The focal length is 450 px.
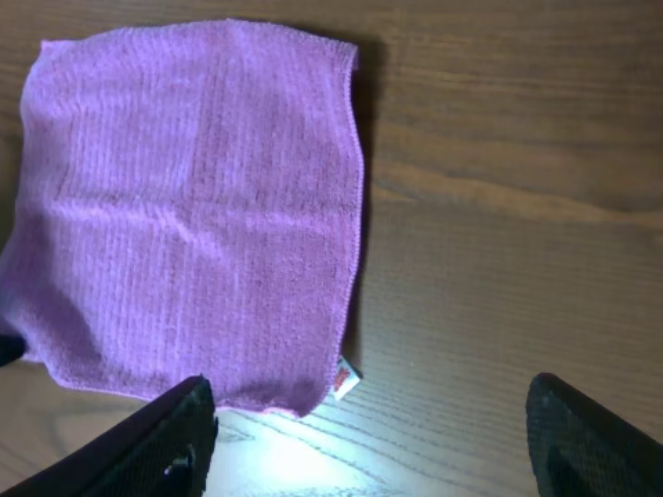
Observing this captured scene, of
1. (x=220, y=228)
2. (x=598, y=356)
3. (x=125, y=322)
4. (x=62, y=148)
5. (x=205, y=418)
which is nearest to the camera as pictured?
(x=205, y=418)

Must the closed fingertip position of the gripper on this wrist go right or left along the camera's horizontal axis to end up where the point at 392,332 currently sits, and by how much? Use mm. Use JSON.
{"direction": "right", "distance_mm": 33}

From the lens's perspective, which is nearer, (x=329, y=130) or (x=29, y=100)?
(x=329, y=130)

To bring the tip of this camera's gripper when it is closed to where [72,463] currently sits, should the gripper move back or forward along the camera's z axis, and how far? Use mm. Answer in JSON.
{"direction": "back", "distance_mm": 32}

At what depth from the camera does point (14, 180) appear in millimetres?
405

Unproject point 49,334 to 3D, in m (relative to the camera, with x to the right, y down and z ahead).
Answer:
(-0.221, 0.068, 0.367)

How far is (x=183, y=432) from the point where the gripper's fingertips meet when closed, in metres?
0.036

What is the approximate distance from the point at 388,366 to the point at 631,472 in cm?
23.5

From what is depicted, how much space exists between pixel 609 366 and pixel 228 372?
244 millimetres

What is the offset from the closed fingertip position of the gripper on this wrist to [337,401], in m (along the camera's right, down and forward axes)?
(-0.002, 0.067, 0.203)

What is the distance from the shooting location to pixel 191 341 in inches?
13.17

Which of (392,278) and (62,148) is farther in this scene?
(62,148)

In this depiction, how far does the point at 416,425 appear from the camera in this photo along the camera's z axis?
10.99 inches

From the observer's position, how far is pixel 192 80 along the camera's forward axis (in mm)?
348

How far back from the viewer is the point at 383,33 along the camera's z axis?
30.1 centimetres

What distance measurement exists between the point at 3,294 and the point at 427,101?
37.3 centimetres

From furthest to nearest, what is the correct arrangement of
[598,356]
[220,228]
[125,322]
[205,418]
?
[125,322], [220,228], [598,356], [205,418]

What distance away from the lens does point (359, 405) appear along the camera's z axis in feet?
0.959

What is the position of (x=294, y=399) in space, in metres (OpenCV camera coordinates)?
(-0.022, 0.096, 0.286)

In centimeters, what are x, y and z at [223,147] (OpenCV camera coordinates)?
(-7.9, -7.5, 33.6)

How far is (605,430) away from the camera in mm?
65

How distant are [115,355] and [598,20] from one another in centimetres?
40.8

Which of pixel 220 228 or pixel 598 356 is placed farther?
pixel 220 228

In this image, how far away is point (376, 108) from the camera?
0.984 feet

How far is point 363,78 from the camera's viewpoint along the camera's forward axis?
304mm

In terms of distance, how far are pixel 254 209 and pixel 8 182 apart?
24.3cm

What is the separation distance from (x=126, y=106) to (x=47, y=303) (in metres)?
0.169
